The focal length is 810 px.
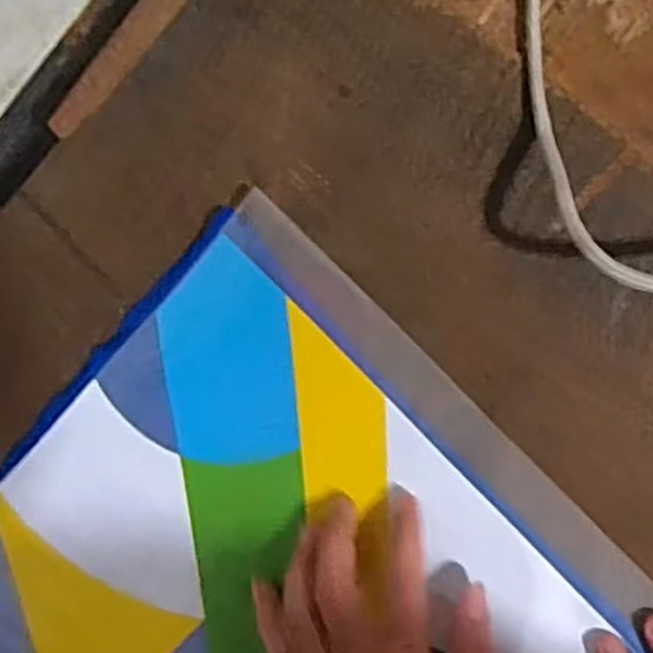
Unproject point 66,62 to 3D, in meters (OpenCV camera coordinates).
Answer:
(-0.163, -0.167, 0.580)

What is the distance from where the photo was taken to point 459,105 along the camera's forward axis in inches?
16.98

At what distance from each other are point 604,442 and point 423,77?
21.3 centimetres

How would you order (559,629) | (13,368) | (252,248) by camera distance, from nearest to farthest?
(559,629) → (252,248) → (13,368)

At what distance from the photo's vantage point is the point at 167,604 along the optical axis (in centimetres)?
46.0

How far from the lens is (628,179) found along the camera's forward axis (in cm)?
39.8

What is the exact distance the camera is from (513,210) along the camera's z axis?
16.36 inches

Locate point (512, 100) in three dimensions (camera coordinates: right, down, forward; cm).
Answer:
(9.7, -11.6, 42.2)

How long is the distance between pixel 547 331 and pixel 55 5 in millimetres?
376

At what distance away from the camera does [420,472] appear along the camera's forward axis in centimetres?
42.0

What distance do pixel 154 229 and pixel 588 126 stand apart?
246mm

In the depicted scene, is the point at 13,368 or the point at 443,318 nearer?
the point at 443,318

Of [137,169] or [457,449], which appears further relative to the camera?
[137,169]

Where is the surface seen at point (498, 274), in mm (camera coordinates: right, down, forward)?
(89, -26, 415)

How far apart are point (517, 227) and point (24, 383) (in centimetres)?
30.3

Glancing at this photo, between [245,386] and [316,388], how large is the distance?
0.130 feet

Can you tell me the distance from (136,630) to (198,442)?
112 mm

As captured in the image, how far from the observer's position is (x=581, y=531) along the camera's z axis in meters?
0.393

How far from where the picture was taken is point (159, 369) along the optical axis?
0.473 meters

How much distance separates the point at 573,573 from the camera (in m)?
0.393

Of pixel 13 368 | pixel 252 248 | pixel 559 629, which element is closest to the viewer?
pixel 559 629

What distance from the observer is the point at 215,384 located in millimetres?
459

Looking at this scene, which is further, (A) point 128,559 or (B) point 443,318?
(A) point 128,559
